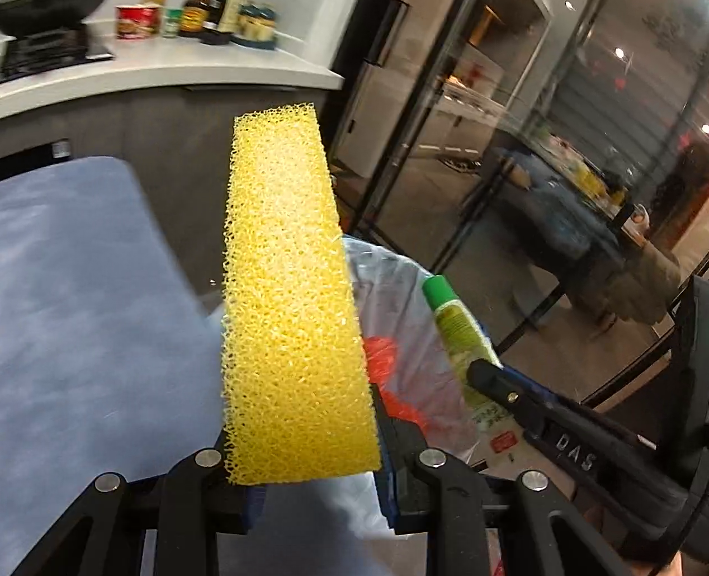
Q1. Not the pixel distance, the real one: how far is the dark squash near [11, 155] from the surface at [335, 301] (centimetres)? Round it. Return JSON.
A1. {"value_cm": null}

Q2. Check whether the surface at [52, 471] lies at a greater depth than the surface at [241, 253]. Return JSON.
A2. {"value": true}

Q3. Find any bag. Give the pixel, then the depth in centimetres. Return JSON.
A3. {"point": [409, 366], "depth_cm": 42}

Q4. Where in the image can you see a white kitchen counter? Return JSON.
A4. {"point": [95, 91]}

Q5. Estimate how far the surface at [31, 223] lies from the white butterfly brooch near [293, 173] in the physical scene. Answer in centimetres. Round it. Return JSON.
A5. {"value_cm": null}

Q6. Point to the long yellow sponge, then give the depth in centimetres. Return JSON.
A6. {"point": [288, 298], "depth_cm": 7}

